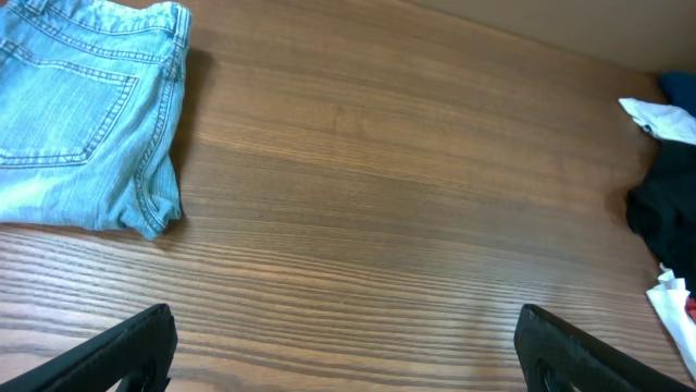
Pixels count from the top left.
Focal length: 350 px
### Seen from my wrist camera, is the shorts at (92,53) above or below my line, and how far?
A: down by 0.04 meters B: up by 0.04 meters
B

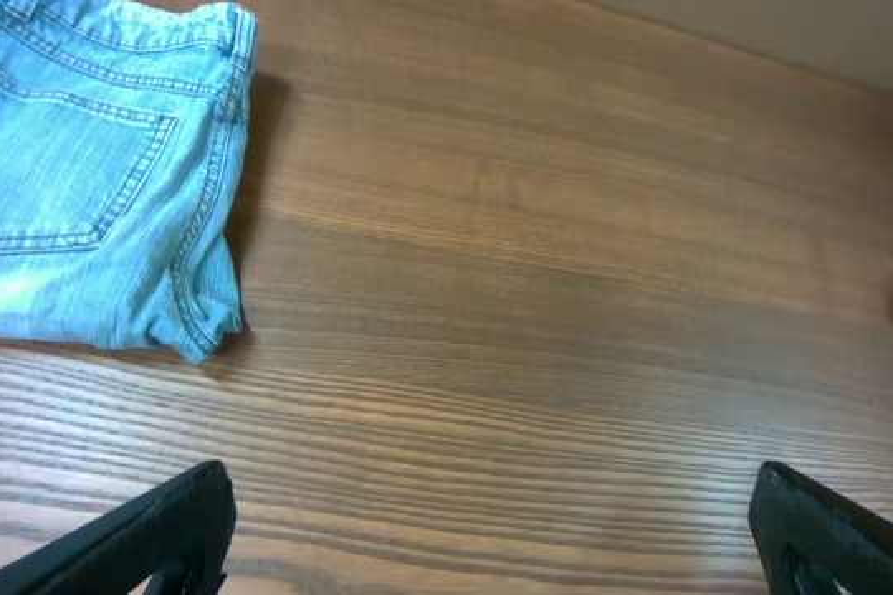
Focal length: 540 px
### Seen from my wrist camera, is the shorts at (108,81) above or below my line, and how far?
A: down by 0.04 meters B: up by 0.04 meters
B

